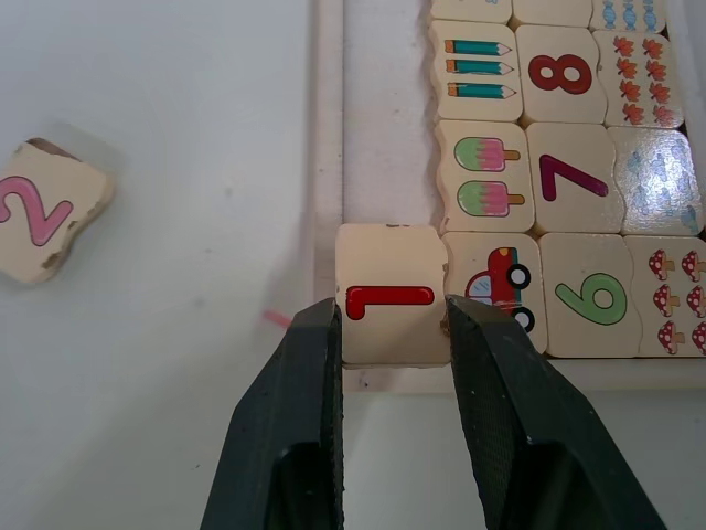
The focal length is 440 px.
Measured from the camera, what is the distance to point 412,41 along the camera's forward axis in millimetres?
139

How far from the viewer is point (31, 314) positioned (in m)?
0.111

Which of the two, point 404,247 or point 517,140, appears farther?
point 517,140

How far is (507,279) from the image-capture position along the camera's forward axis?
0.398 ft

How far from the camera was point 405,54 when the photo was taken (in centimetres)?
13.8

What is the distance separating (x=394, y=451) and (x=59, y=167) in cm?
11.9

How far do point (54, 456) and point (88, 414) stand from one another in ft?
0.039

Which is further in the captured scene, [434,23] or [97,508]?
[434,23]

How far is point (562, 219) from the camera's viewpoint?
127 mm

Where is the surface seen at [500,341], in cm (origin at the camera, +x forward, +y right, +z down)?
(7.5, 2.5, 1.3)

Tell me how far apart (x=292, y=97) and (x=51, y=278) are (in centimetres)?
8.4

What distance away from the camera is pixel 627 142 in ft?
0.445

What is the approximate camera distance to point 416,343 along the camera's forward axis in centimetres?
10.4

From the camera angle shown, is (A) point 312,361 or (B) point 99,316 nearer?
(A) point 312,361

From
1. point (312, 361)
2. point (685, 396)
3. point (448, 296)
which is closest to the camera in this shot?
point (312, 361)

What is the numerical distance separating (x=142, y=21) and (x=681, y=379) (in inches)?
7.59

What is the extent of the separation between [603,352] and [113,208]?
0.466 ft

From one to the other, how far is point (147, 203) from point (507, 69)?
0.117 meters

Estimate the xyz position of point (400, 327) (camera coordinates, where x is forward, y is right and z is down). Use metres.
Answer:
(0.103, 0.011, 0.015)

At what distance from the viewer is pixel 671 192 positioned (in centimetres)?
13.3

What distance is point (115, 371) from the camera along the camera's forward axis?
0.362 ft

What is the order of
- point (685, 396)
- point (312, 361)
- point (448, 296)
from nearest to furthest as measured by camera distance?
point (312, 361) → point (448, 296) → point (685, 396)

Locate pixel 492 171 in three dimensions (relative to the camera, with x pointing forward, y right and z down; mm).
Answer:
(129, 41, -28)
